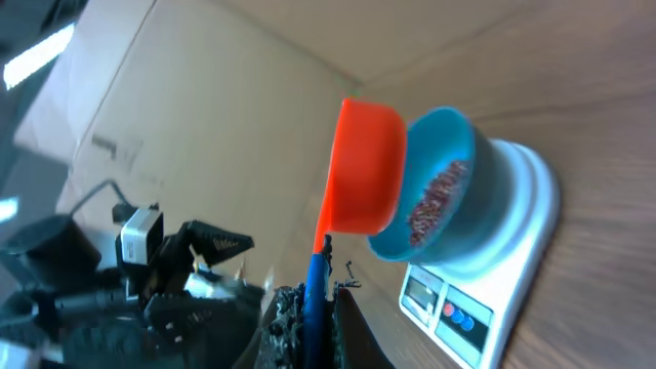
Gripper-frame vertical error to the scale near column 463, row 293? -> 16.1 cm down
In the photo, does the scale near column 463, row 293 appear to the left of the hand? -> no
